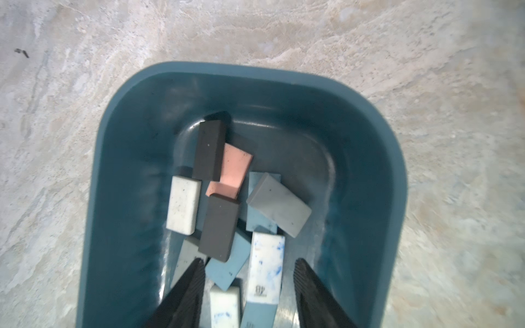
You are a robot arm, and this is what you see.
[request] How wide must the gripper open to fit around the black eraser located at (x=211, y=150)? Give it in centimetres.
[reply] 2.4
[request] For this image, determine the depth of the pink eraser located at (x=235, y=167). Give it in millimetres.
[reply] 148
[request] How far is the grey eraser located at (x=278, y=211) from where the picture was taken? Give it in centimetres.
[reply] 13.3
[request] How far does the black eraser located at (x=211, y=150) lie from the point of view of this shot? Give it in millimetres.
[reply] 145
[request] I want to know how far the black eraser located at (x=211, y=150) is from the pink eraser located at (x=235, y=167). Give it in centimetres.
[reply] 2.3
